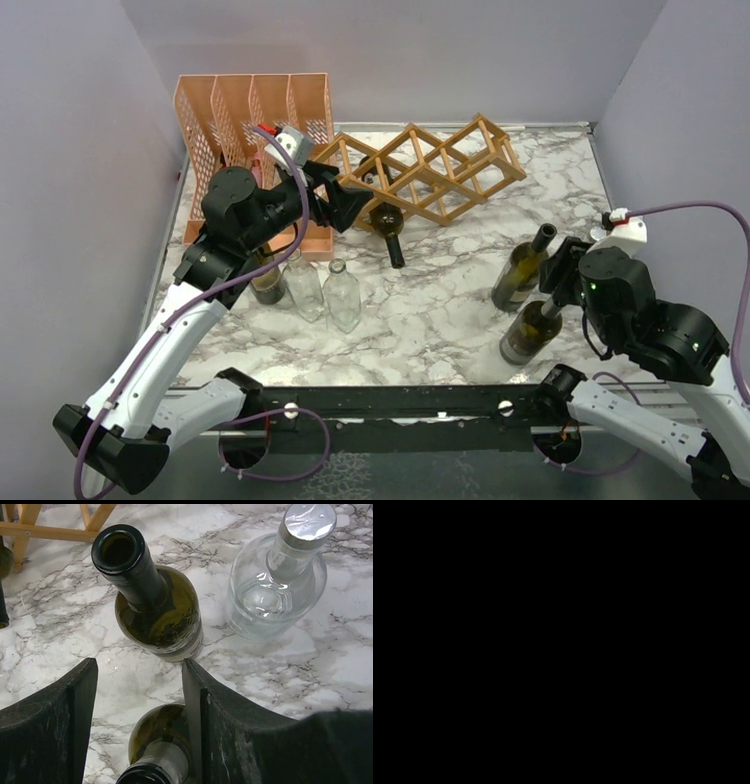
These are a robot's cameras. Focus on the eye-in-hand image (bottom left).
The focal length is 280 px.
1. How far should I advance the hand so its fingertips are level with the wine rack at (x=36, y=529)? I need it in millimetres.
302 millimetres.
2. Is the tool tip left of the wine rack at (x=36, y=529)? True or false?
False.
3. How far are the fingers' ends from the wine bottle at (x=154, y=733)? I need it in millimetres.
83 millimetres.
